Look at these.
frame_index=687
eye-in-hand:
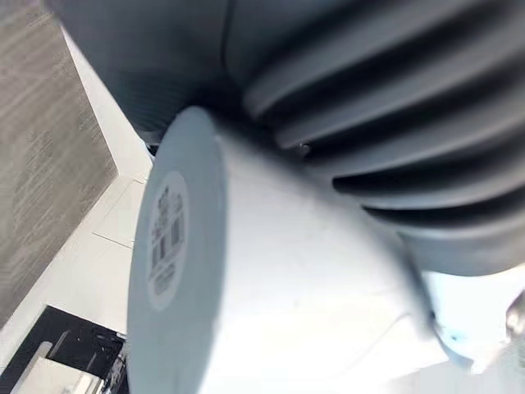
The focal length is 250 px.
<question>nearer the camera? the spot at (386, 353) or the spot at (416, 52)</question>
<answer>The spot at (416, 52)</answer>
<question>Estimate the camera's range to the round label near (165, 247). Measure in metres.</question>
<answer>0.074m</answer>
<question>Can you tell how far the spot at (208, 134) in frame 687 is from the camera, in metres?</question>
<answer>0.066m</answer>
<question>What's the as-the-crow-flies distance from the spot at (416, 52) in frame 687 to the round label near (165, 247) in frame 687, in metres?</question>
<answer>0.077m</answer>
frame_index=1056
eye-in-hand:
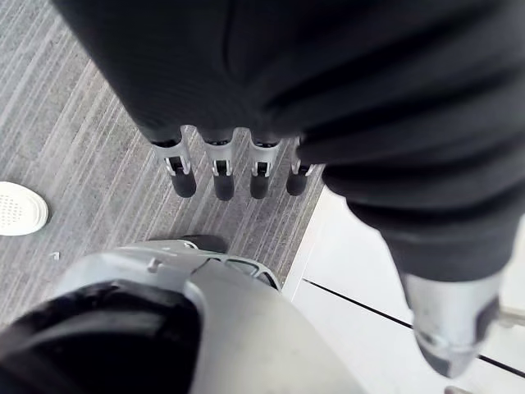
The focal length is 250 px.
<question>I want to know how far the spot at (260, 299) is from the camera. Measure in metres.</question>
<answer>0.089m</answer>
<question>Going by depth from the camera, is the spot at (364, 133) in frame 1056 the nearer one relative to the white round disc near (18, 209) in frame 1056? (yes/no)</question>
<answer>Yes</answer>
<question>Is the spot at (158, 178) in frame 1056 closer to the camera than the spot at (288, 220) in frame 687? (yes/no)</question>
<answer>No</answer>
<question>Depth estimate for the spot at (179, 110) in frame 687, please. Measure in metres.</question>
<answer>0.080m</answer>
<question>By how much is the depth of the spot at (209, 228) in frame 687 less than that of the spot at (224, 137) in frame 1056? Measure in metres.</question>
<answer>0.052m</answer>
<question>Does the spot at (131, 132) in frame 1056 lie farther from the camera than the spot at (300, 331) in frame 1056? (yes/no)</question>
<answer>Yes</answer>
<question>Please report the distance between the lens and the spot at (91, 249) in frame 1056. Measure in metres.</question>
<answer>0.527m</answer>
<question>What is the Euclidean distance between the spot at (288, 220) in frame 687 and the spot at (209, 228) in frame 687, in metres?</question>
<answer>0.020m</answer>
